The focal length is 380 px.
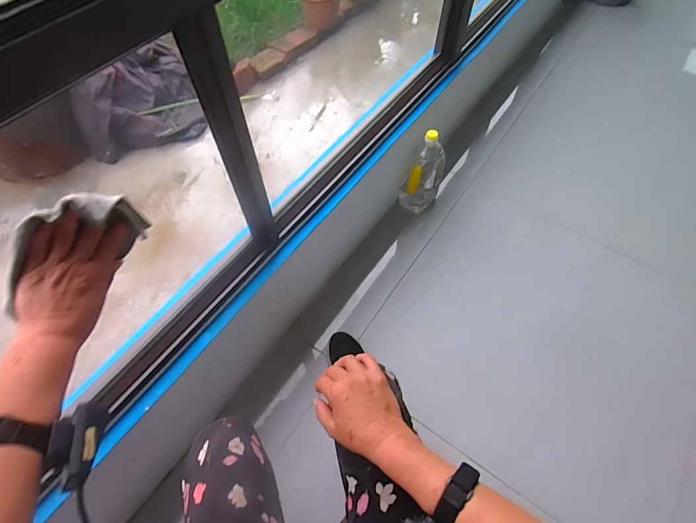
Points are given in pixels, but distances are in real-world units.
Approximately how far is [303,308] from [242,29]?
153.2 cm

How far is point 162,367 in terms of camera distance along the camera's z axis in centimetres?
67.4

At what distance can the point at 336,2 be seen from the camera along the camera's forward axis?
191.0cm

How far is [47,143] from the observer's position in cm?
142.0

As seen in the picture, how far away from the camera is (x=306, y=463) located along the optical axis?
3.058 feet

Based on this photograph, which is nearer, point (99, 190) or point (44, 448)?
point (44, 448)

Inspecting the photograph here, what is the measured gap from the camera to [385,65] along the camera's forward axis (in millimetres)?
2091

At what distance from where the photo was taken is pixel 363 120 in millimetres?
982

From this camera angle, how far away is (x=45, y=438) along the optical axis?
326mm

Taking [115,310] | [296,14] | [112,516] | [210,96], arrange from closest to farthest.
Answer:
1. [210,96]
2. [112,516]
3. [115,310]
4. [296,14]

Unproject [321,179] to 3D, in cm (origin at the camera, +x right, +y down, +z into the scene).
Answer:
(-6.2, -19.2, 87.5)

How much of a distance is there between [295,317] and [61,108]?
1199 mm

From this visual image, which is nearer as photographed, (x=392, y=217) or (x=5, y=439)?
(x=5, y=439)

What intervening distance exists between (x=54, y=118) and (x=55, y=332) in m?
1.412

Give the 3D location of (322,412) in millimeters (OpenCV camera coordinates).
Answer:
(-34, 199, 496)

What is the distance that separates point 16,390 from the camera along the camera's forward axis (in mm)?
346

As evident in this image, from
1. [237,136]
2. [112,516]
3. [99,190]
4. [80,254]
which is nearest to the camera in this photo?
[80,254]

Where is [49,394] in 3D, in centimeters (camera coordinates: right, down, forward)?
(-28.9, 12.9, 36.3)

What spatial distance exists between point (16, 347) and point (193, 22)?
38.4cm

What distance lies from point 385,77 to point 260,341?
163.9 centimetres

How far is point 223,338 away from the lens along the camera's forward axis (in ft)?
3.182

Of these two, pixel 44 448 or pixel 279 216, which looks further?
pixel 279 216

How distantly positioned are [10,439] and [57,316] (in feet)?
0.424
